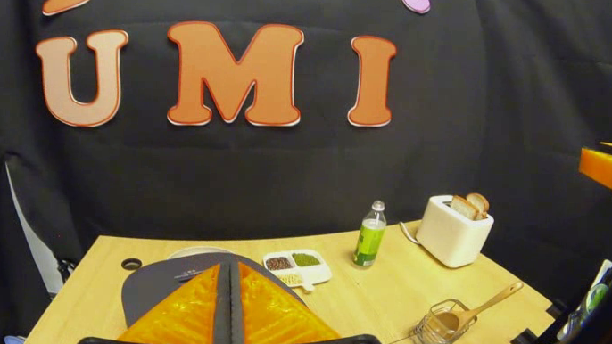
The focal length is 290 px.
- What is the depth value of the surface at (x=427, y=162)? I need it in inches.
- Somewhere near 37.7 inches.
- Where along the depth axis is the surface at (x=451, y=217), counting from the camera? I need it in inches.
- 27.4 inches, roughly.
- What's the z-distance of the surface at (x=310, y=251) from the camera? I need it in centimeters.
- Close to 76.6 centimeters.
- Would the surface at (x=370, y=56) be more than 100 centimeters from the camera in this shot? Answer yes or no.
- no
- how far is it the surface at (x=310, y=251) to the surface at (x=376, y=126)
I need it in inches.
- They're about 18.1 inches apart.
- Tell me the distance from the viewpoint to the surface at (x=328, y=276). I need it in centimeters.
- Looks like 65.2 centimeters.
